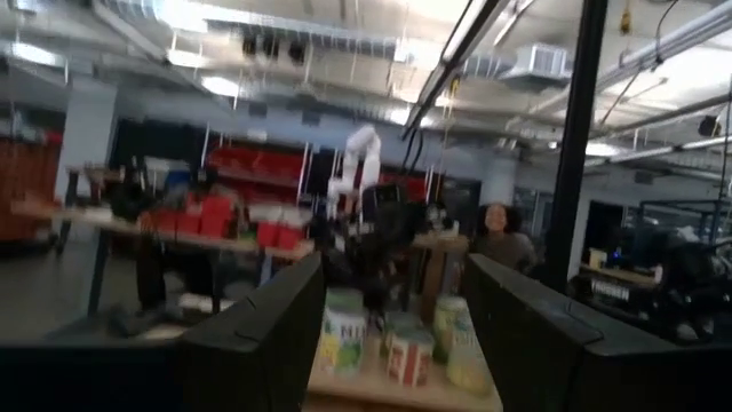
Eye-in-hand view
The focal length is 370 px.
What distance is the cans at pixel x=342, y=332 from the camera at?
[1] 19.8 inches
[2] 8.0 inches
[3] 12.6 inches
1
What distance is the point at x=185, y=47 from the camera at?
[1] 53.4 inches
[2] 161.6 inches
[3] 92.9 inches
2
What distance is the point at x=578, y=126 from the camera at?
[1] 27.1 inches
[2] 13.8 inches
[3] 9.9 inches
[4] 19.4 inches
1
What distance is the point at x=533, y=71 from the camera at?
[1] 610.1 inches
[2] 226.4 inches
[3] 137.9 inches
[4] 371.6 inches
3
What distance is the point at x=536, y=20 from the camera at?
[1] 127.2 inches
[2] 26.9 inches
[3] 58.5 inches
1
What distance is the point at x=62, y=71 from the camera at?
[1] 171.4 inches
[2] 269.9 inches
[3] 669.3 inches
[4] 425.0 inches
1
